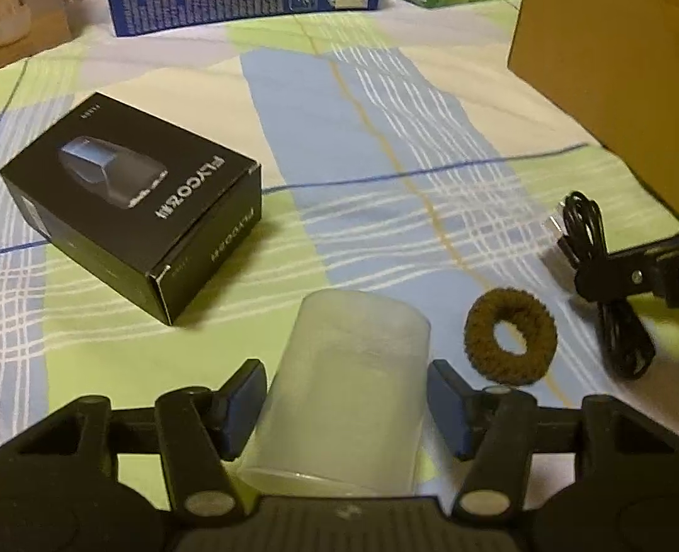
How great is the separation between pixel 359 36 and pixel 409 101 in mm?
123

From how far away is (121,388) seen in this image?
7.27 inches

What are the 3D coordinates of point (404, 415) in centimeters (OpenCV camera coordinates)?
(1.9, 4.1, 13.4)

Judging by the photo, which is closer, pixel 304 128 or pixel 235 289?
pixel 235 289

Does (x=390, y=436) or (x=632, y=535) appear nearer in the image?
(x=632, y=535)

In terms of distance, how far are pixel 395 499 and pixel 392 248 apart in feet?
0.62

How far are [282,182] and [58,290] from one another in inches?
5.51

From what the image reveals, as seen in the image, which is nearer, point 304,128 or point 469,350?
point 469,350

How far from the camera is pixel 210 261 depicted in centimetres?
21.5

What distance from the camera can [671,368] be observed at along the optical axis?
19.9 cm

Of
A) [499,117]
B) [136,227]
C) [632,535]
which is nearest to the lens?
[632,535]

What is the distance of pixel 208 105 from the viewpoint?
1.033 ft

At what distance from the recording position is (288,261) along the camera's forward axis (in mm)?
235

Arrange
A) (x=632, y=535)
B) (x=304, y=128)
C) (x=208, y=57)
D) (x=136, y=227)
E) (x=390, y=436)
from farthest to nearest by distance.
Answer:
(x=208, y=57) → (x=304, y=128) → (x=136, y=227) → (x=390, y=436) → (x=632, y=535)

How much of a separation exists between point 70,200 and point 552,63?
1.187 ft

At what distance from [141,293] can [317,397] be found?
10.3 cm

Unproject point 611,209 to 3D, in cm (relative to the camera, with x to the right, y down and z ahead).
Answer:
(18.3, -4.3, 27.6)

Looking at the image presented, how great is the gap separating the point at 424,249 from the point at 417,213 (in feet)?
0.09

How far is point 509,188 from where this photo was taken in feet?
0.92

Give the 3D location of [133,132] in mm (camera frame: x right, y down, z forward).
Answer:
(-108, -74, 220)

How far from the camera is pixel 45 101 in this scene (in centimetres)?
31.9

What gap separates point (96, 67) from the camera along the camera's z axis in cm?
35.3

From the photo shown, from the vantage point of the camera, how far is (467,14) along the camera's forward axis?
0.47 meters
